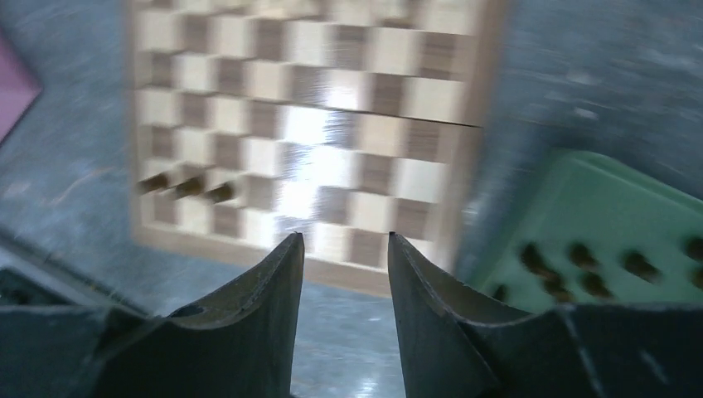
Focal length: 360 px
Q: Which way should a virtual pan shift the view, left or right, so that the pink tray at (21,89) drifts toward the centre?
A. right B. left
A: B. left
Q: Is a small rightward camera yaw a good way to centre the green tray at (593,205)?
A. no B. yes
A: B. yes
